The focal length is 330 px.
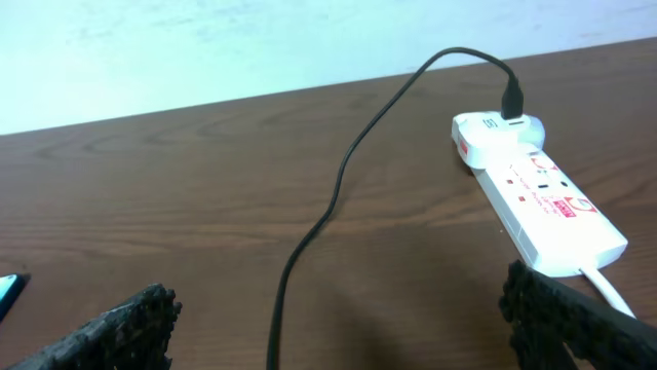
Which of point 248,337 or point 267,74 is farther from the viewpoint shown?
point 267,74

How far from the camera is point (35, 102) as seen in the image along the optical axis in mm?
611

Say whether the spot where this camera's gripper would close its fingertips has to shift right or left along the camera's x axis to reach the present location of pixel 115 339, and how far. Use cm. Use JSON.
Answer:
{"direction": "left", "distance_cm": 4.5}

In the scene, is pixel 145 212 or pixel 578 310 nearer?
pixel 578 310

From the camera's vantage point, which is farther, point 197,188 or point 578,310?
point 197,188

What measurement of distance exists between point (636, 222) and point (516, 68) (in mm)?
337

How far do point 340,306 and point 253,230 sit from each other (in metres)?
0.123

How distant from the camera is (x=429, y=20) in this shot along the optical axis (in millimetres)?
516

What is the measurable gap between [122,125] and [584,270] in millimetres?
674

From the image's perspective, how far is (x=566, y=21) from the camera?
0.513 meters

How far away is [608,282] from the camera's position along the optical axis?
0.229m

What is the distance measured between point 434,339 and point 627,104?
38.9 cm

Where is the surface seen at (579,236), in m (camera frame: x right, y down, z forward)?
(0.177, 0.037, 0.230)

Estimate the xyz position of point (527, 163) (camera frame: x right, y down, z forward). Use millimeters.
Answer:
(182, -17, 299)

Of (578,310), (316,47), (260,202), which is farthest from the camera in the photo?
(316,47)

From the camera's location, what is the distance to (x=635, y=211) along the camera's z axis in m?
0.272

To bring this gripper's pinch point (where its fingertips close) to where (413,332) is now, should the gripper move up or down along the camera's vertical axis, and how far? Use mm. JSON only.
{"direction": "down", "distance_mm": 66}

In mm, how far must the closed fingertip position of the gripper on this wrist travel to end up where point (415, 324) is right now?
161

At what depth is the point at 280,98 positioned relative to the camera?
57.4 centimetres

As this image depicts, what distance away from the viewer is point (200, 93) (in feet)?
1.952

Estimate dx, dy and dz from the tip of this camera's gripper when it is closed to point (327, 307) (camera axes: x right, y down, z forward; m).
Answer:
(0.002, 0.059, 0.155)

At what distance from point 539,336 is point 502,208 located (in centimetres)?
22.3

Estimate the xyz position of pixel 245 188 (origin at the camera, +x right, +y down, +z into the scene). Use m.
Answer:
(-0.092, 0.006, 0.385)

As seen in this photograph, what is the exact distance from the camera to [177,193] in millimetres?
400

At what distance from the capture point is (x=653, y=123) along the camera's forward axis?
1.173 ft

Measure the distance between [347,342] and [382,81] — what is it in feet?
1.453

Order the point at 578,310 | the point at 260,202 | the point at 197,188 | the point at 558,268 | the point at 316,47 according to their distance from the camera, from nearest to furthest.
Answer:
the point at 578,310
the point at 558,268
the point at 260,202
the point at 197,188
the point at 316,47
